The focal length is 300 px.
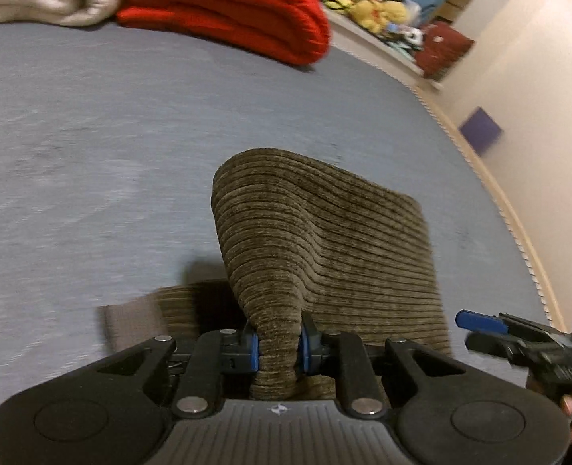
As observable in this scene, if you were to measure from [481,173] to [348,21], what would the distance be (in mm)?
964

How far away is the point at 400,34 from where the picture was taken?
1.35m

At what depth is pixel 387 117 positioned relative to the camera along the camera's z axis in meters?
0.89

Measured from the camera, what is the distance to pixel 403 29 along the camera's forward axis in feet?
4.37

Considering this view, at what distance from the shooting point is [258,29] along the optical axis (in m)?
0.66

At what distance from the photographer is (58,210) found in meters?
0.24

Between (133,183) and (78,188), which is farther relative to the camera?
(133,183)

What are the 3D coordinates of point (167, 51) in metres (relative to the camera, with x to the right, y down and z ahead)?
(-0.257, -0.402, 0.534)

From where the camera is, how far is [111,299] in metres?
0.23

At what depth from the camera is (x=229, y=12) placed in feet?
1.95

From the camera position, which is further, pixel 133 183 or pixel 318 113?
pixel 318 113

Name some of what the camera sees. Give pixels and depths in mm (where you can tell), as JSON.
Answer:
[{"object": "brown corduroy pants", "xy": [322, 251]}, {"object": "red blanket", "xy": [230, 15], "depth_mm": 605}, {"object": "grey mattress", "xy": [90, 147], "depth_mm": 305}]

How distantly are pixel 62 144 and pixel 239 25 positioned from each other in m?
0.57

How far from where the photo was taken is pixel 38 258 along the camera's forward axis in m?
0.21

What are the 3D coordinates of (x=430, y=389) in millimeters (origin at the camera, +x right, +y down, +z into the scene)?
(37, 39, 61)

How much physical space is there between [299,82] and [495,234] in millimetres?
774

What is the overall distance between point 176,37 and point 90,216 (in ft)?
1.95

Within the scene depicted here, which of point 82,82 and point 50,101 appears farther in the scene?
point 82,82
